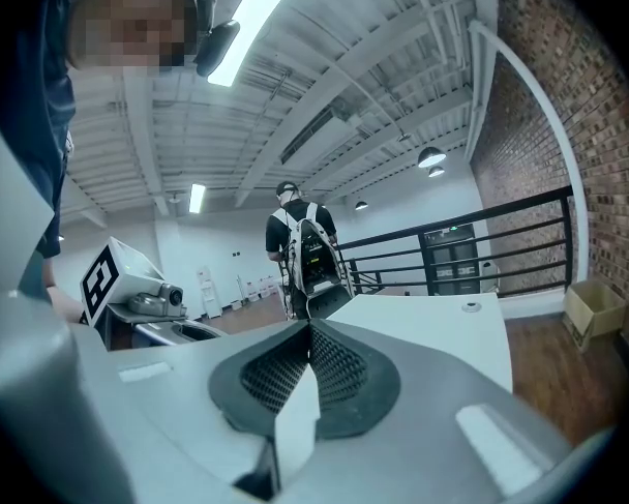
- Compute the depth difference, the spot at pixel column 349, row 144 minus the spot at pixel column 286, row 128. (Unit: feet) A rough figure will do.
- Taking the spot at pixel column 286, row 128 as the reference, the spot at pixel column 349, row 144 is farther away by 3 feet.
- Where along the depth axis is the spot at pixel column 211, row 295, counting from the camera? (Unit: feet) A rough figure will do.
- The scene depth at the spot at pixel column 211, row 295 is 11 feet.
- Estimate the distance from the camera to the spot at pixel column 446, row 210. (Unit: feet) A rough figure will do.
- Looking through the camera, the spot at pixel column 446, row 210 is about 13 feet away.
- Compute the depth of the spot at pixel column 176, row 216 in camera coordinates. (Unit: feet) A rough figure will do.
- The spot at pixel column 176, row 216 lies at roughly 10 feet from the camera.
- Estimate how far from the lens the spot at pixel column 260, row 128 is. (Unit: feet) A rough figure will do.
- From the lens, the spot at pixel column 260, row 128 is about 6 feet away.
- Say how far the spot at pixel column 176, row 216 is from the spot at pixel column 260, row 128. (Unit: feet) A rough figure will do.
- From the spot at pixel column 176, row 216 to the spot at pixel column 260, row 128 it is 10 feet.
